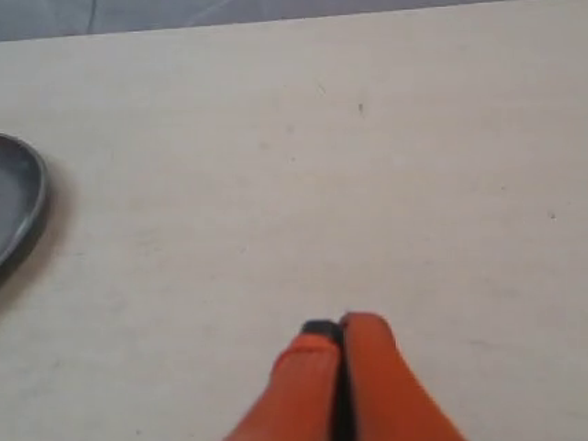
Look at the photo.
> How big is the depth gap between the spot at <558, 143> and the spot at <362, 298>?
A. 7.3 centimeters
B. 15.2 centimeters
A. 7.3 centimeters
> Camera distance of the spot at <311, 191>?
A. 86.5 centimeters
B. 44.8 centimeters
B. 44.8 centimeters
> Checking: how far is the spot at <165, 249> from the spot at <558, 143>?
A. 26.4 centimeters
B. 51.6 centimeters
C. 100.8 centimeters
A. 26.4 centimeters
